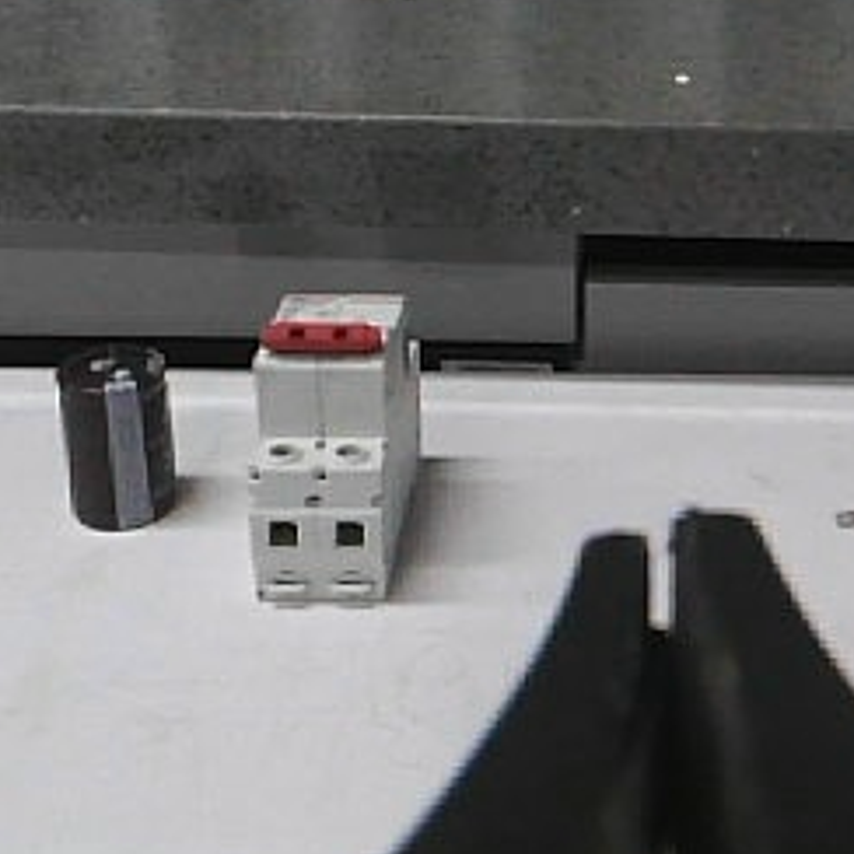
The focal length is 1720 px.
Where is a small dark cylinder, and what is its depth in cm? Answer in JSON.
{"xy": [113, 383], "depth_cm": 48.7}
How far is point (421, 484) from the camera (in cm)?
52.4
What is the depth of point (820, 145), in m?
0.558
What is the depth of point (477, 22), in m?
0.672
